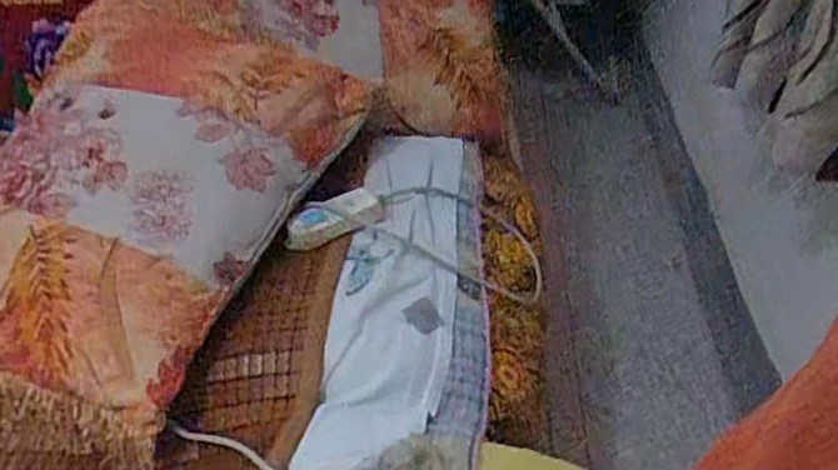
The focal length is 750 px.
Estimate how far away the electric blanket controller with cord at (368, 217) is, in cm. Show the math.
Edges: (289, 220), (543, 279)
True size ≈ 36.0 cm
Size in the image = √((543 - 289)² + (279 - 220)²) = 261 px
Distance from the camera = focal length · true size / size in the image = 750 · 36.0 / 261 = 103.4 cm
